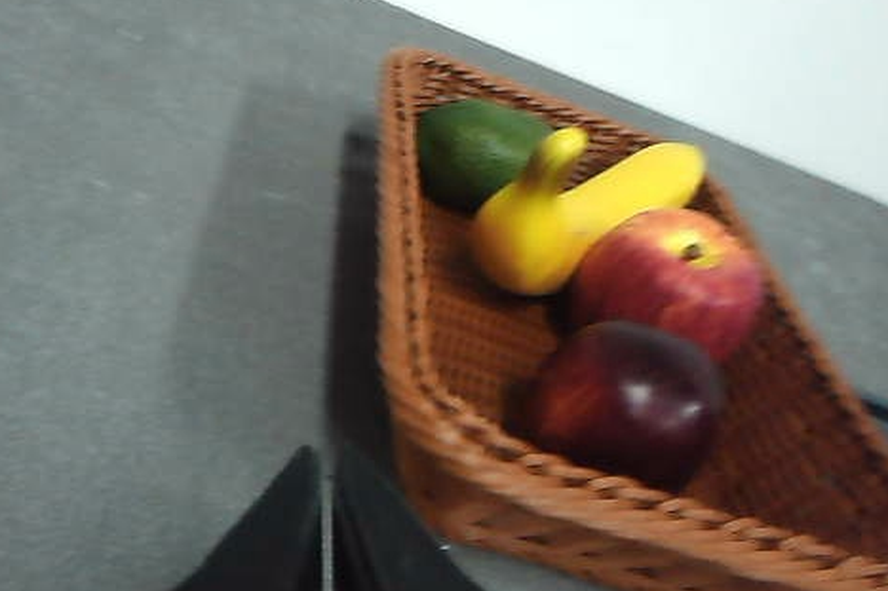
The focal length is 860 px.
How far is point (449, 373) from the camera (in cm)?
34.1
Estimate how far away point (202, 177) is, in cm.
40.2
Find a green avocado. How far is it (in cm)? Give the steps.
Location: (476, 149)
Edge pixels: (457, 210), (494, 102)
Span in pixels = sqrt((494 - 457)^2 + (210 - 102)^2) = 114 px
True span: about 5.8 cm
Depth = focal length * true span / span in pixels = 860 * 5.8 / 114 = 43.8 cm
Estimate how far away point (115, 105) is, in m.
0.425
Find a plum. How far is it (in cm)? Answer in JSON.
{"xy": [628, 401], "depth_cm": 28.3}
